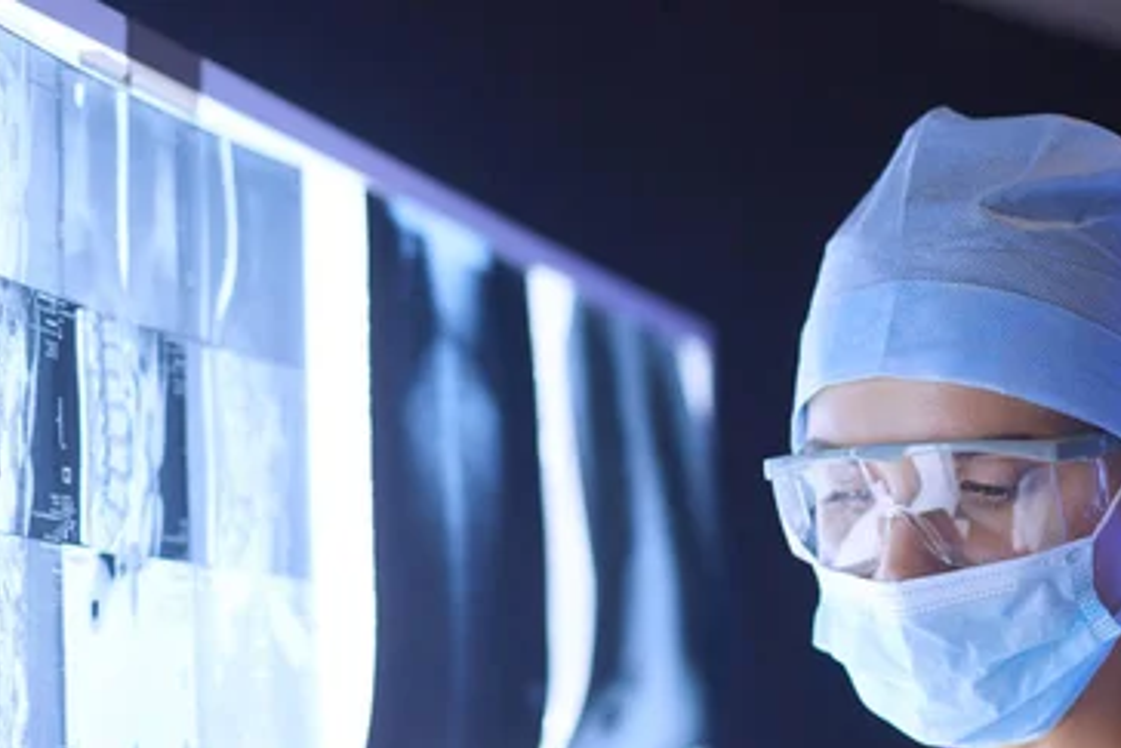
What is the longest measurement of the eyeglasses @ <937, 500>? 0.17 meters
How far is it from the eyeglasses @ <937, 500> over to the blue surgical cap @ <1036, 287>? 0.13 meters
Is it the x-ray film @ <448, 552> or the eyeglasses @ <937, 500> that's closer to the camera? the eyeglasses
